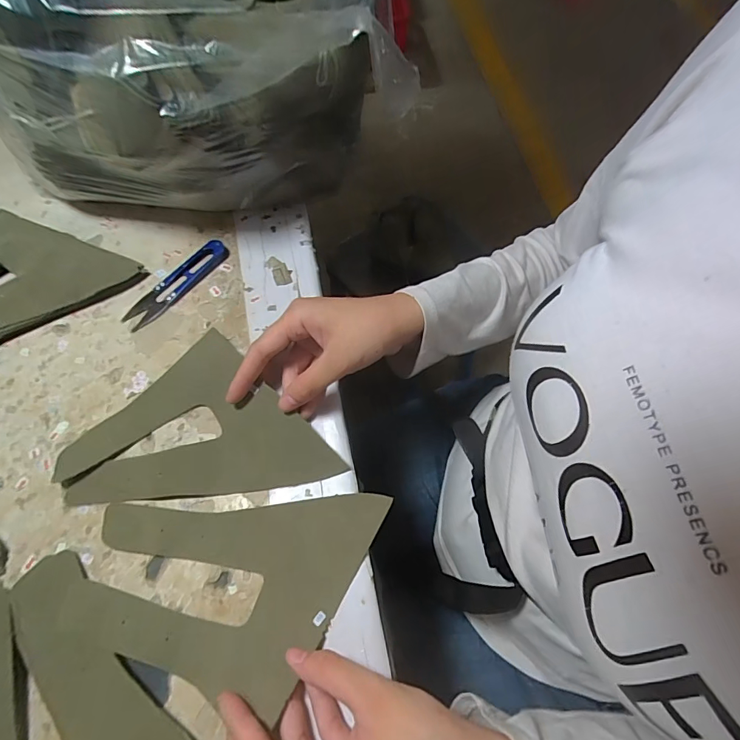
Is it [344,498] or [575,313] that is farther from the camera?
[344,498]

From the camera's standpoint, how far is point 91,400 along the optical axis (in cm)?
32.8

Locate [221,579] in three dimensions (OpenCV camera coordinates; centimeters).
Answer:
(-9.6, 13.6, 27.7)

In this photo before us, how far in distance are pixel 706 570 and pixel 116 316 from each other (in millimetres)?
408

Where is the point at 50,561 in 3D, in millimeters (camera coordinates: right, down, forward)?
(-205, 123, 274)

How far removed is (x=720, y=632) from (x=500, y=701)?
1.102ft

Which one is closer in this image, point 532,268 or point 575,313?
point 575,313

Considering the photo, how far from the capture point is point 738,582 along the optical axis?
14.7 centimetres

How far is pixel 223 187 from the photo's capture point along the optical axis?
33.9 cm

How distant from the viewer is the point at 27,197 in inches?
15.99

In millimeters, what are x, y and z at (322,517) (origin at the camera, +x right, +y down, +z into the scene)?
(-32, 101, 292)

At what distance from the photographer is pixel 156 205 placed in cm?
36.9

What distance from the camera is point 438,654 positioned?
0.420 metres

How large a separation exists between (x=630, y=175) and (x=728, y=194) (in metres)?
0.057

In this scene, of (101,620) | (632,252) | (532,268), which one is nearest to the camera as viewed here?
(632,252)

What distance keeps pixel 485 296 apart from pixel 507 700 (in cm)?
37.7

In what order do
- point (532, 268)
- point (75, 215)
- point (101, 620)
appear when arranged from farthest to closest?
point (75, 215) → point (532, 268) → point (101, 620)

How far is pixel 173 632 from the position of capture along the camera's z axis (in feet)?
0.863

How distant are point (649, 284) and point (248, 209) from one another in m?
0.329

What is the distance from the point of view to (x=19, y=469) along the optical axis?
30.7 centimetres

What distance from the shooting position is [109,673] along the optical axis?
0.247 metres

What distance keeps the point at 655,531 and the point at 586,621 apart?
0.183ft

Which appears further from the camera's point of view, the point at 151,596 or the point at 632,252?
the point at 151,596
